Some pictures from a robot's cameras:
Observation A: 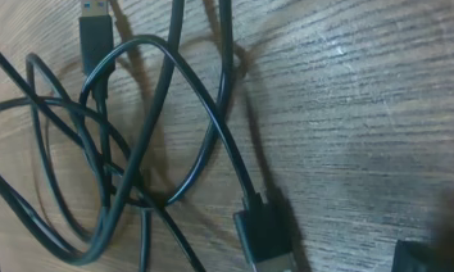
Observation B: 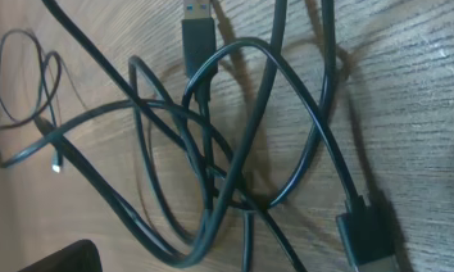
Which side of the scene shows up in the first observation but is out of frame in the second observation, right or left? right
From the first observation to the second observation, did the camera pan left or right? left
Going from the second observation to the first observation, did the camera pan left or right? right
